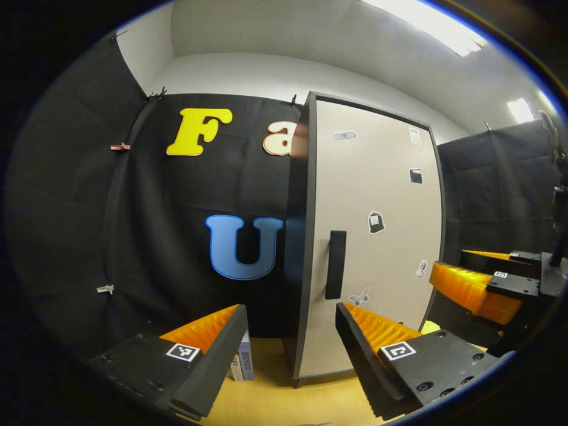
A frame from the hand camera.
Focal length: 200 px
Q1. Looking at this photo, what's the depth of point column 332, row 355?
1. 338 millimeters
2. 657 millimeters
A1. 1

Q2. Quick one: the cabinet door @ column 373, row 236 or point column 251, row 96, which is farther out from the camera?
1. point column 251, row 96
2. the cabinet door @ column 373, row 236
A2. 1

Q3. What's the z-distance of point column 139, row 260 from the camera?
1. 337 millimeters
2. 1271 millimeters
3. 655 millimeters
4. 174 millimeters
A3. 3

Q4. I'd like the distance from the camera to point column 311, row 96.
1. 394 millimeters
2. 1535 millimeters
3. 778 millimeters
4. 200 millimeters
A4. 1

Q5. 1000 millimeters: is point column 254, row 337 farther than that from the camera?
1. Yes
2. No
A5. 2

Q6. Quick one: depth of point column 251, row 200?
1. 1270 millimeters
2. 803 millimeters
A6. 2

Q7. What's the camera depth reading for point column 273, row 232?
1. 537 millimeters
2. 793 millimeters
3. 363 millimeters
4. 246 millimeters
A7. 2

